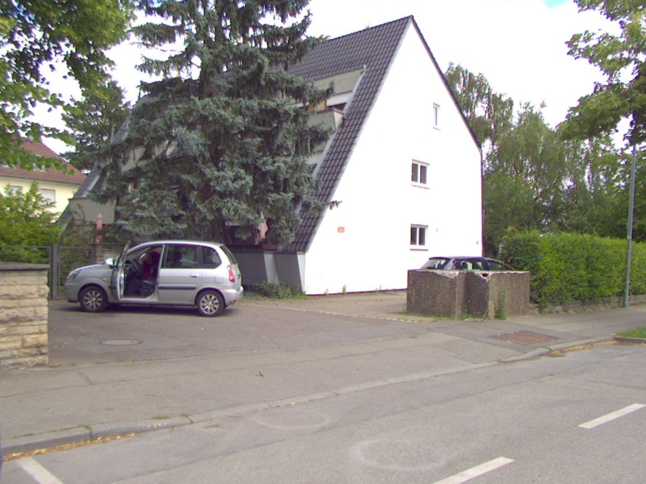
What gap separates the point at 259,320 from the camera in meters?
11.8

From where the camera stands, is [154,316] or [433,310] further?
[433,310]

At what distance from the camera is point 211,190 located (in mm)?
17600

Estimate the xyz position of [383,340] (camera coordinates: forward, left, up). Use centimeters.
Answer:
(1015, -105, -167)

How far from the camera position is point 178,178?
53.0ft

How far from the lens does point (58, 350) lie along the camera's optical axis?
760 cm

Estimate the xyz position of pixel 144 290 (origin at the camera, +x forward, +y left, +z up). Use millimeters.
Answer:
(12520, 4008, -1038)

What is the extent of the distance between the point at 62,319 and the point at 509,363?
814cm

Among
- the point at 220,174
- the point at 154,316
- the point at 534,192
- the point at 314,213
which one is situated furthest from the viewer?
the point at 534,192

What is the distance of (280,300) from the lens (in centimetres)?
1674

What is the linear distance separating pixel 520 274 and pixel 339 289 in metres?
7.95

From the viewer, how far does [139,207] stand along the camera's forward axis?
617 inches

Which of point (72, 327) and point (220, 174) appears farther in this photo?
point (220, 174)

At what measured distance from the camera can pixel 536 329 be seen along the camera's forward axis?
12.5 meters

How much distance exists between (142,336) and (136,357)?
74.0 inches

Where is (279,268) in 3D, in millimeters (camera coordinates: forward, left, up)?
(20169, 1582, -917)

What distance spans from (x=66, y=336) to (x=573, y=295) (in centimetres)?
1349

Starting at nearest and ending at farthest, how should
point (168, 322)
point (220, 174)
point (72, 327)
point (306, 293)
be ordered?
point (72, 327) < point (168, 322) < point (220, 174) < point (306, 293)

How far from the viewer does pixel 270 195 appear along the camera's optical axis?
1557cm

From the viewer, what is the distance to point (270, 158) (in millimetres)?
15777

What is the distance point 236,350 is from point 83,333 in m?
2.84

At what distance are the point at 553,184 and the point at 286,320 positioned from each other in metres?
28.2
